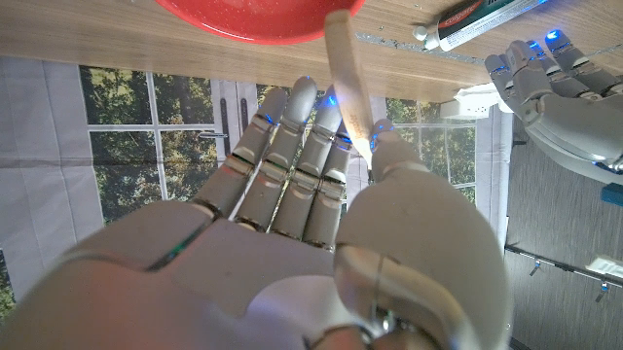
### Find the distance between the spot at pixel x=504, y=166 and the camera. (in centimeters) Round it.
77 cm

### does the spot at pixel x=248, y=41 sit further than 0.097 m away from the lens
yep

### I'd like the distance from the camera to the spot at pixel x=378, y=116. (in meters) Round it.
0.64 m

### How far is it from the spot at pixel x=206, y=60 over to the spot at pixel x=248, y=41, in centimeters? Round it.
23 cm

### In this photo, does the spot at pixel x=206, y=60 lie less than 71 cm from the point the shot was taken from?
yep

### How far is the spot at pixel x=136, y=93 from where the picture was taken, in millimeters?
451 mm

